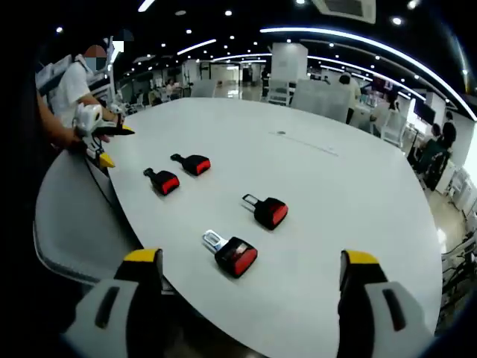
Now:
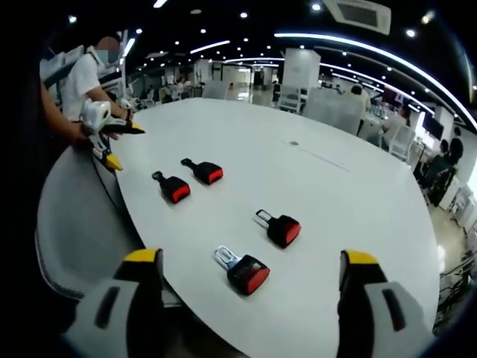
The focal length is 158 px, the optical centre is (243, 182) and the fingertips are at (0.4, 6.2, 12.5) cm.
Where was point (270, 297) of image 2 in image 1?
[259, 278]
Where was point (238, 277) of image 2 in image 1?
[225, 259]
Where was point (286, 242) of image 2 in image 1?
[273, 223]
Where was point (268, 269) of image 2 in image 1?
[255, 250]
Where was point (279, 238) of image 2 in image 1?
[265, 220]
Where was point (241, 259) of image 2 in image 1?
[228, 242]
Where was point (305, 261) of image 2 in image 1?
[294, 242]
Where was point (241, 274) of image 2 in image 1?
[229, 256]
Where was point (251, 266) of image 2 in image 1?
[238, 247]
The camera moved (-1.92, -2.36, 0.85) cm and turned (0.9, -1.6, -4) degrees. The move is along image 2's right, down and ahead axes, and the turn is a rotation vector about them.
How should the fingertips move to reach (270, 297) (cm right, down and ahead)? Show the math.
In image 1: (259, 278)
Lens distortion: too large to triangulate
Depth ≈ 18.3 cm
Right of the camera ≈ 3.9 cm
Down from the camera ≈ 16.6 cm
From the fingertips = (right, down, depth) - fingertips = (3.9, 16.6, 18.3) - (0.4, 6.2, 12.5) = (3.5, 10.4, 5.8) cm
Would the fingertips close on that exact spot? no
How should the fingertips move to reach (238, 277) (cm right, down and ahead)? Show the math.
In image 1: (225, 259)
Lens distortion: too large to triangulate
Depth ≈ 18.4 cm
Right of the camera ≈ -0.7 cm
Down from the camera ≈ 12.7 cm
From the fingertips = (right, down, depth) - fingertips = (-0.7, 12.7, 18.4) - (0.4, 6.2, 12.5) = (-1.1, 6.5, 5.9) cm
Would the fingertips close on that exact spot? no
